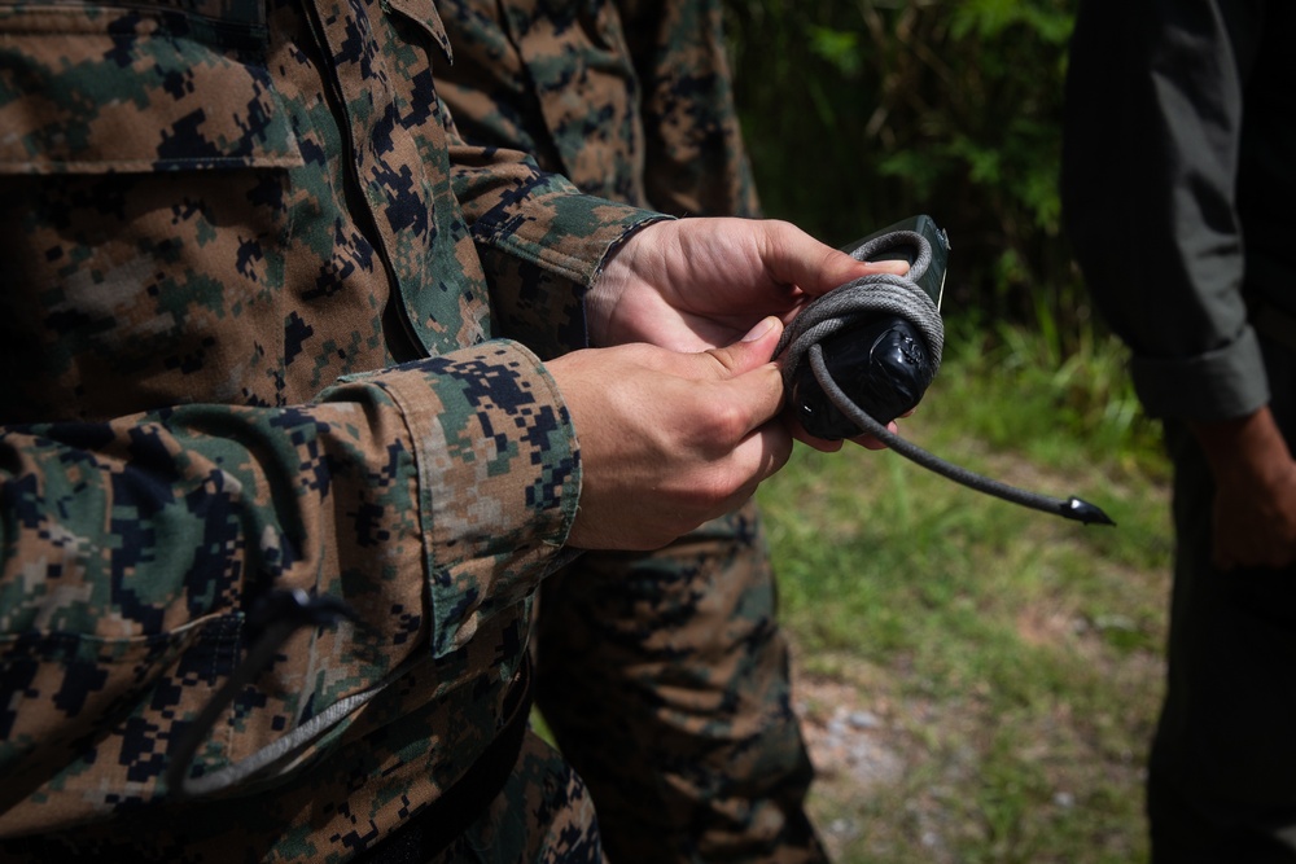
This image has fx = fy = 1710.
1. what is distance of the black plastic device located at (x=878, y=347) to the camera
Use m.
It's roughly 0.817 metres from the lens.
